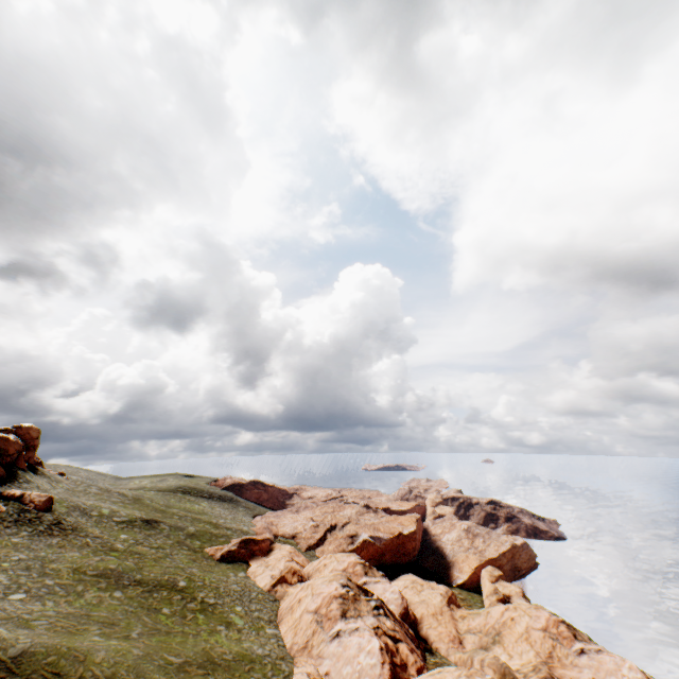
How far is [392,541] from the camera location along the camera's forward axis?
7031cm

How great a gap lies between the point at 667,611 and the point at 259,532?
7705cm

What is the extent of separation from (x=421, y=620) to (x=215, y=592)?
2713 cm

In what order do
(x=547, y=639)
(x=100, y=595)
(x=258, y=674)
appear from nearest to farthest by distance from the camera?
(x=258, y=674)
(x=100, y=595)
(x=547, y=639)

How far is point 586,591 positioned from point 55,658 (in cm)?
8980

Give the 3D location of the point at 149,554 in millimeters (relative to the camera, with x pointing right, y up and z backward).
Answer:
(-24857, -28042, -44312)

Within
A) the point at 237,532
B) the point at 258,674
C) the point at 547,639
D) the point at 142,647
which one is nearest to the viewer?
the point at 142,647

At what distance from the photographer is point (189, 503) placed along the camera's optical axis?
76875 mm

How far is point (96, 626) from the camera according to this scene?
2611cm

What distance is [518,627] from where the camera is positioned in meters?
42.4

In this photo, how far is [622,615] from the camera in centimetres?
6041

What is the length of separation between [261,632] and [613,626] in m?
61.9

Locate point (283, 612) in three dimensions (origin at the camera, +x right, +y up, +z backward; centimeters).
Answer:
(-610, -2990, -3716)

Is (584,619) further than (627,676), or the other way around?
(584,619)

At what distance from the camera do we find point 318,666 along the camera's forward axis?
29.3 m

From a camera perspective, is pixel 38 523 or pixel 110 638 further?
pixel 38 523

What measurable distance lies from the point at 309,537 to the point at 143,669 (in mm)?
53187

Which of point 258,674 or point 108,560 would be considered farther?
point 108,560

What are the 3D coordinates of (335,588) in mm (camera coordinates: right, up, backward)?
(-395, -26450, -36094)

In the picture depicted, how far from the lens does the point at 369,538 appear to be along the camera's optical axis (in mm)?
67188

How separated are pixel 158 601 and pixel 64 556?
12.2 m

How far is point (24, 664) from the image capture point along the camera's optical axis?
730 inches

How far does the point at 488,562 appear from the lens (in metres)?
70.8
